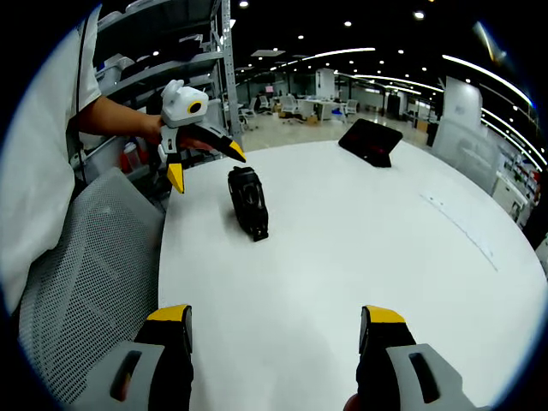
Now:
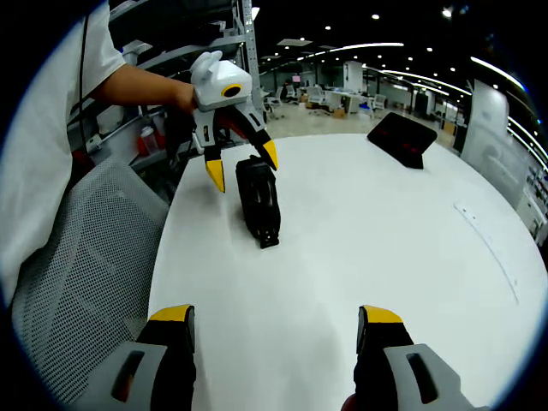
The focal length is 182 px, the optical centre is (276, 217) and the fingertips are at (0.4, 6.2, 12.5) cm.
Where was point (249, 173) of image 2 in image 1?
[240, 180]
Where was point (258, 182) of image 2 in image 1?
[249, 187]
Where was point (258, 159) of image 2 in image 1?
[245, 169]
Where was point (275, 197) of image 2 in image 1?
[262, 198]
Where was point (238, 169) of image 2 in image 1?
[230, 178]
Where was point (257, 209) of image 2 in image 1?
[249, 208]
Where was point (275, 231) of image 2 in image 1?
[264, 226]
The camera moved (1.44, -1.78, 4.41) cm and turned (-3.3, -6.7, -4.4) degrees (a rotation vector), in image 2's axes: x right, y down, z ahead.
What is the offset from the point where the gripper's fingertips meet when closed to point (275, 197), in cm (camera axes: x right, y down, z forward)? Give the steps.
Same point in image 1: (262, 198)
Lens distortion: small
Without the rotation = (262, 198) rotated by (3.3, 6.7, 4.4) degrees = (285, 187)
Parallax in x = 285 - 275 = 10 px
Pixels from centre = 285 - 276 = 9 px
Depth = (focal length * move right - pixels from centre * move ahead) / parallax = (182 * 1.44 - 9 * 4.41) / 10 = (262.08 - 39.69) / 10 = 222.39 / 10 = 22.2 cm
Right of the camera = (x - centre x) * depth / focal length = (275 - 276) * 22.2 / 182 = -0.1 cm
Down from the camera = (y - centre y) * depth / focal length = (197 - 217) * 22.2 / 182 = -2.4 cm
From the fingertips = (right, down, depth) - fingertips = (-0.1, -2.4, 22.2) - (0.4, 6.2, 12.5) = (-0.5, -8.6, 9.7) cm
Is that point where the fingertips would close? no
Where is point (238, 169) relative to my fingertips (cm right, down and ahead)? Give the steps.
Same point in image 1: (230, 178)
Lens distortion: small
Without the rotation = (230, 178) rotated by (3.3, 6.7, 4.4) degrees = (255, 165)
Parallax in x = 255 - 238 = 17 px
Pixels from centre = 255 - 276 = -21 px
Depth = (focal length * move right - pixels from centre * move ahead) / parallax = (182 * 1.44 - (-21) * 4.41) / 17 = (262.08 - (-92.61)) / 17 = 354.69 / 17 = 20.9 cm
Right of the camera: about -4.6 cm
Down from the camera: about -5.7 cm
From the fingertips = (right, down, depth) - fingertips = (-4.6, -5.7, 20.9) - (0.4, 6.2, 12.5) = (-5.0, -11.9, 8.4) cm
Is that point where the fingertips would close? no
